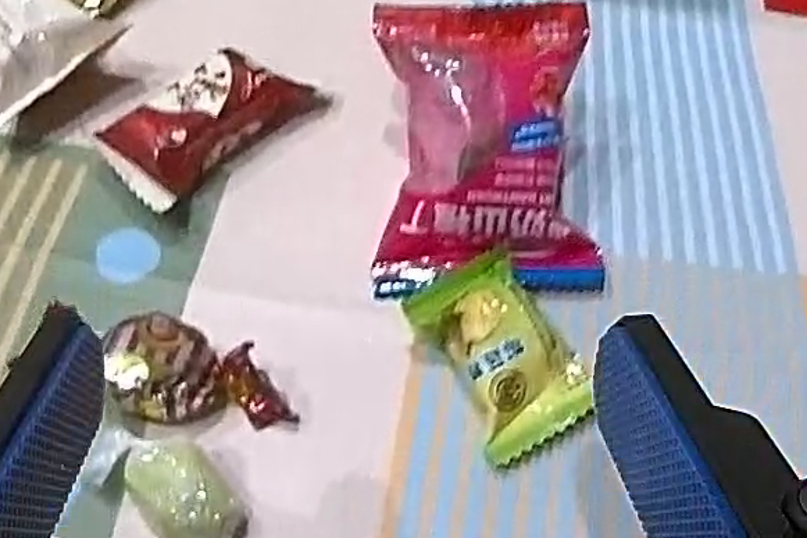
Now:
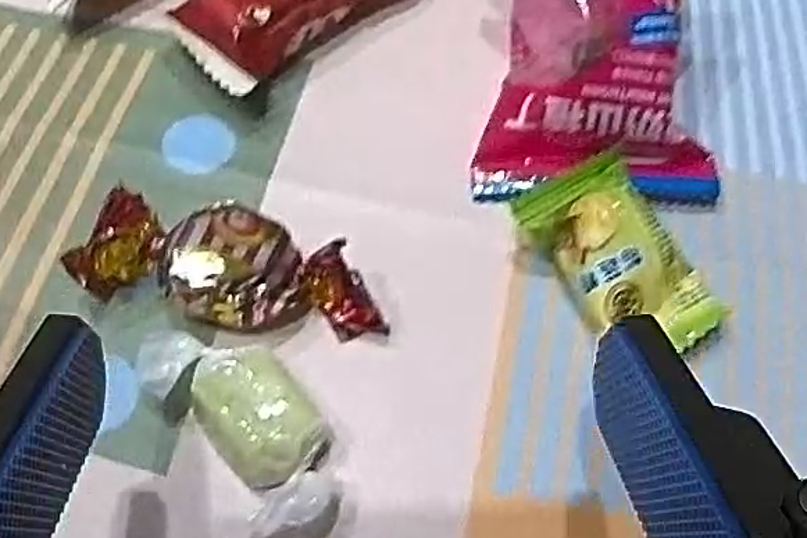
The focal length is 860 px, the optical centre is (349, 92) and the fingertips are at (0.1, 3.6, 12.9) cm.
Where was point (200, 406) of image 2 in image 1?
[133, 491]
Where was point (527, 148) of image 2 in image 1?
[421, 248]
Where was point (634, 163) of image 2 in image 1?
[520, 257]
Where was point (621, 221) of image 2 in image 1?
[503, 316]
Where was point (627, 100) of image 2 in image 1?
[510, 203]
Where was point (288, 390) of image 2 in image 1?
[209, 475]
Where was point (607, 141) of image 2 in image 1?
[493, 240]
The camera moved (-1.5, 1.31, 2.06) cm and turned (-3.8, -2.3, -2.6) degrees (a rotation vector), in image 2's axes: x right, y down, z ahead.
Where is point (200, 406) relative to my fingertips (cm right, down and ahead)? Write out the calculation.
Match in image 1: (133, 491)
Lens distortion: too large to triangulate
Depth by eye ≈ 15.0 cm
Right of the camera ≈ -2.8 cm
Down from the camera ≈ 5.8 cm
Offset = (right, down, depth) − fingertips = (-2.8, 5.8, 15.0) − (0.1, 3.6, 12.9) = (-2.9, 2.2, 2.1) cm
Between the fingers? no
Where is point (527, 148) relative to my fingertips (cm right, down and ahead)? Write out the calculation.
Match in image 1: (421, 248)
Lens distortion: small
Without the rotation = (421, 248) rotated by (3.8, 2.3, 2.6) degrees = (449, 194)
Parallax in x = 449 − 527 = -78 px
Pixels from centre = 449 − 349 = 100 px
Depth = (focal length × move right − pixels from centre × move ahead) ÷ parallax = (860 × (-1.5) − 100 × 2.06) ÷ (-78) = (-1290 − 206) ÷ (-78) = -1496 ÷ (-78) = 19.2 cm
Right of the camera = (x − centre x) × depth ÷ focal length = (527 − 349) × 19.2 ÷ 860 = 4.0 cm
Down from the camera = (y − centre y) × depth ÷ focal length = (148 − 92) × 19.2 ÷ 860 = 1.3 cm
Offset = (right, down, depth) − fingertips = (4.0, 1.3, 19.2) − (0.1, 3.6, 12.9) = (3.9, -2.3, 6.3) cm
Between the fingers? no
